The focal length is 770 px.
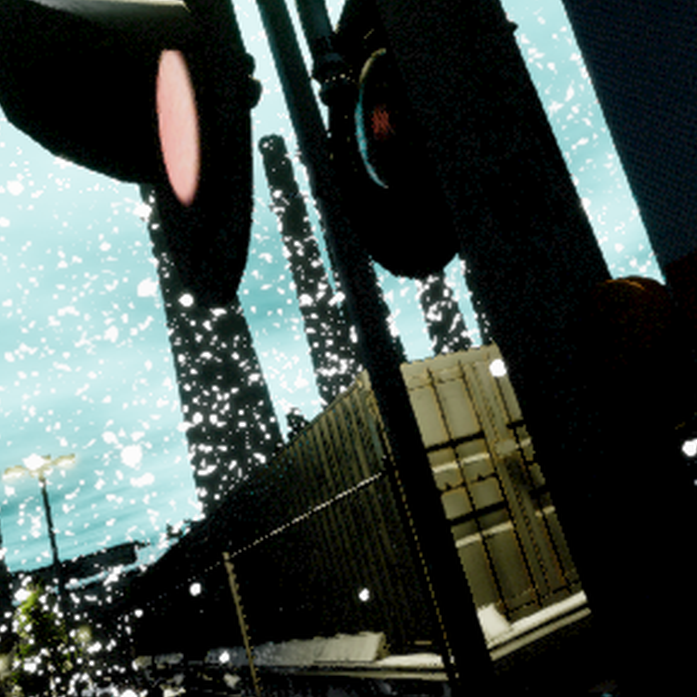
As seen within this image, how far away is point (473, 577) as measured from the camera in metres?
7.33

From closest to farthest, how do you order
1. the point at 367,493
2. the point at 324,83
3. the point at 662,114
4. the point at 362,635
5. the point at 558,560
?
the point at 662,114 → the point at 324,83 → the point at 558,560 → the point at 367,493 → the point at 362,635

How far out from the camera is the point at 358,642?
8.80 meters

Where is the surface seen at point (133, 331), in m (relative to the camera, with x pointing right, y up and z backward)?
(-3.92, 0.40, -15.61)

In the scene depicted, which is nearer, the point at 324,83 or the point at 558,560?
the point at 324,83

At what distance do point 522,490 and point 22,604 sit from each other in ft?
224

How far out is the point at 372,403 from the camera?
7535 millimetres

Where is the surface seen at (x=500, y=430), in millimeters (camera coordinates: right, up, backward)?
(1606, -829, -7917)

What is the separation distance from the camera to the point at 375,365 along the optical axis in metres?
5.46

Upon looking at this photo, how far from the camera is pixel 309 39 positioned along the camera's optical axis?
1.81 m

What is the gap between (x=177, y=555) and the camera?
19.6 m

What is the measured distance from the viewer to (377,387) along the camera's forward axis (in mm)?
5490

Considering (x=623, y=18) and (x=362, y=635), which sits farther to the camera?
(x=362, y=635)

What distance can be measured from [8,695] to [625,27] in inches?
3062

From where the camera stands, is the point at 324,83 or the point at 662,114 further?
the point at 324,83

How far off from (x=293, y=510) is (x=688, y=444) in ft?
18.5

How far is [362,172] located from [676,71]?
1.29 meters

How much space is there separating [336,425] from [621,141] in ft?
26.0

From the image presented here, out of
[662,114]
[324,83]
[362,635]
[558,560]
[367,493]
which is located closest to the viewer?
[662,114]

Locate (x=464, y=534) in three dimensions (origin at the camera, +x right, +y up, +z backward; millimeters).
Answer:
(1154, -1754, -7476)

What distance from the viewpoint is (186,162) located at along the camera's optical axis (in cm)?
157

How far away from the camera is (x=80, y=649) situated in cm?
6820

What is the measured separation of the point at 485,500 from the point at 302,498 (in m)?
3.13
